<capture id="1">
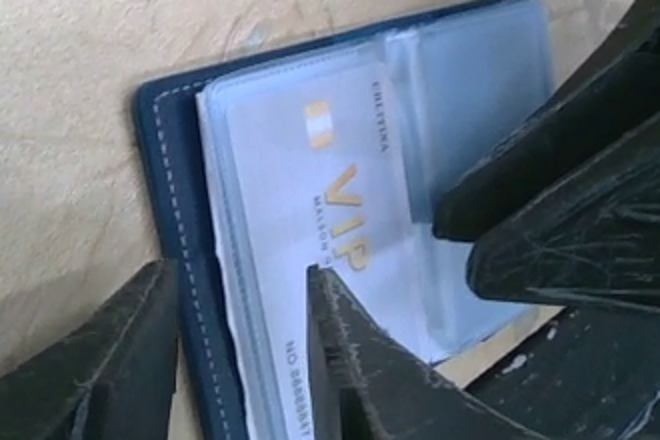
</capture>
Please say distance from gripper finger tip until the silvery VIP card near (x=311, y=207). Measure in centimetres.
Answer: 3.9 cm
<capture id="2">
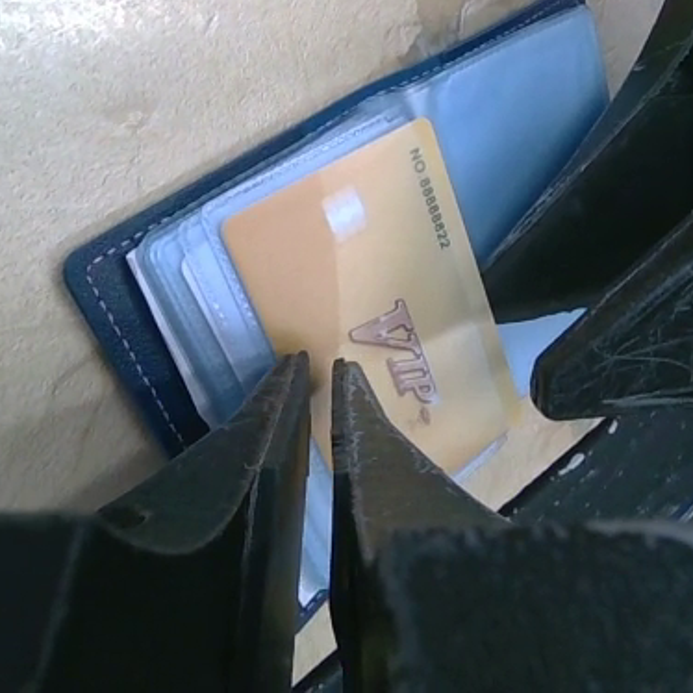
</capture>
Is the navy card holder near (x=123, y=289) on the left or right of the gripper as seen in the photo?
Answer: Left
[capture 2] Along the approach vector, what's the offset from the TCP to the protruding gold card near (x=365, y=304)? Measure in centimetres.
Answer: 1.6 cm
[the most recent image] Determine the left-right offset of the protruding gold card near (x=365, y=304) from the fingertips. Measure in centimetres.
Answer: 1.0 cm right
